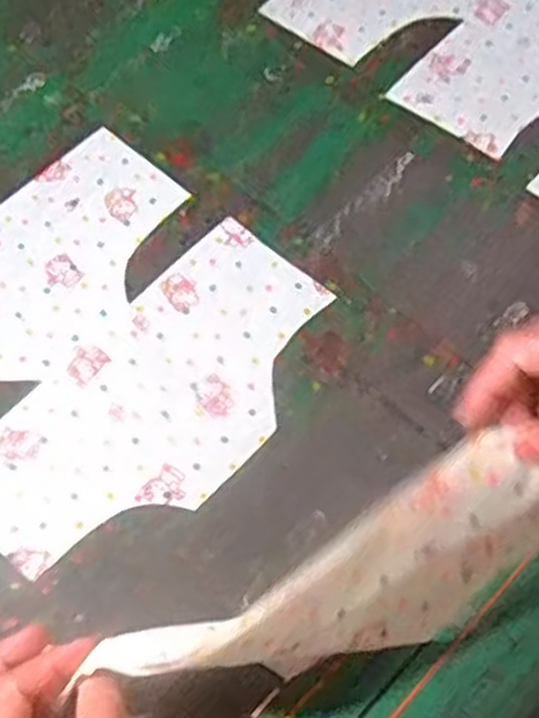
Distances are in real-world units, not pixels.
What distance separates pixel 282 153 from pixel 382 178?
87 millimetres

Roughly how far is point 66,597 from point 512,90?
0.567 m

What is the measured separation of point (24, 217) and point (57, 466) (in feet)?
0.755

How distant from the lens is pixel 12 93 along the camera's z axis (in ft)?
2.548

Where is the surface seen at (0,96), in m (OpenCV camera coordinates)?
(-0.241, -0.232, 0.775)

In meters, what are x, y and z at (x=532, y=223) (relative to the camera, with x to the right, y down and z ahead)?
(0.208, -0.105, 0.707)

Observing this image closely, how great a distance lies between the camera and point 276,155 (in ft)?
2.432

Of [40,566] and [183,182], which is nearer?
[40,566]

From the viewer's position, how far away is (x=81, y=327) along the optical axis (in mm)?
654

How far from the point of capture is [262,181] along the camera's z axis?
72.8 centimetres

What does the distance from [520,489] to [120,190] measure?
42.3cm

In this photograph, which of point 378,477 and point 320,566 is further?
point 378,477

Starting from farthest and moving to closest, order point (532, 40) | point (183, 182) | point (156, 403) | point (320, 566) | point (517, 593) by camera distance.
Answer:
point (532, 40) > point (183, 182) > point (156, 403) > point (517, 593) > point (320, 566)

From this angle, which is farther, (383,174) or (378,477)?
(383,174)

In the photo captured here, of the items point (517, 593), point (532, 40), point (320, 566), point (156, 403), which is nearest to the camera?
point (320, 566)

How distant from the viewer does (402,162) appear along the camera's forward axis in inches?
28.90

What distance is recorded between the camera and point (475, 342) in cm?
64.8

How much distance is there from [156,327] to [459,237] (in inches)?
9.89

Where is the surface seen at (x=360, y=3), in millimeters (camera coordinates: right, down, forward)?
(82, -327, 839)

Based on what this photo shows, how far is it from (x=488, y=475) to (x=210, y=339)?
270 mm

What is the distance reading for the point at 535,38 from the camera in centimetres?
81.1

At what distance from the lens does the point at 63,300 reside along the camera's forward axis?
2.192 feet

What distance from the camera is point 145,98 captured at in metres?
0.779
